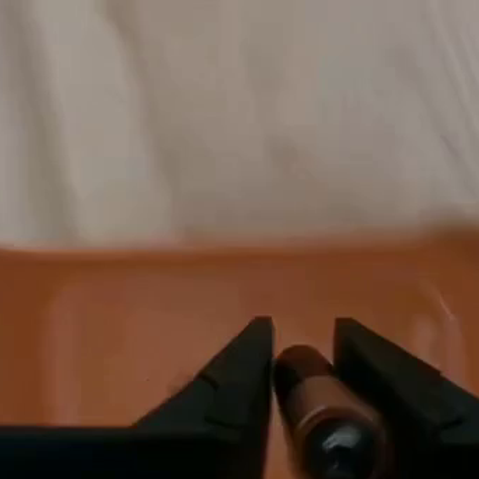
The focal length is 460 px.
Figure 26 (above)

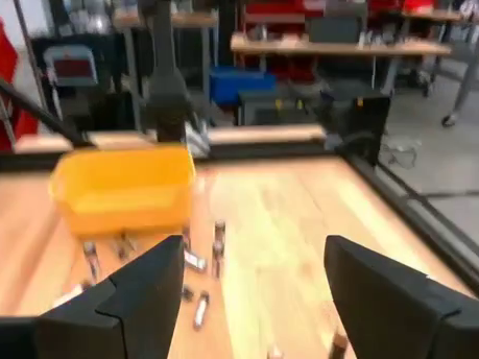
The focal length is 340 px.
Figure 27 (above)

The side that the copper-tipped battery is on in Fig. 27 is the right.
